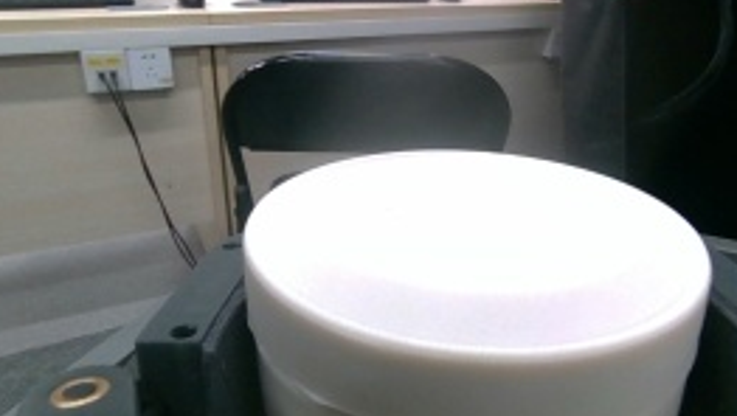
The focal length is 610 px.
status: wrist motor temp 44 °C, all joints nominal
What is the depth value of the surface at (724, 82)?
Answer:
1.30 metres
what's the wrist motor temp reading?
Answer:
44 °C
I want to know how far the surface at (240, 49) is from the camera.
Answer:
1.42 metres
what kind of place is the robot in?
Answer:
It looks like an indoor office or lab, with a wall socket and desks along a panelled partition.
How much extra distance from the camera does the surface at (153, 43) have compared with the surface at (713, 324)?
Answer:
1.26 metres
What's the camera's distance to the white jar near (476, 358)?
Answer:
0.06 metres
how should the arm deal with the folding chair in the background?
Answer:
steer around it, don't bump it
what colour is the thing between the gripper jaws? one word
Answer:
White
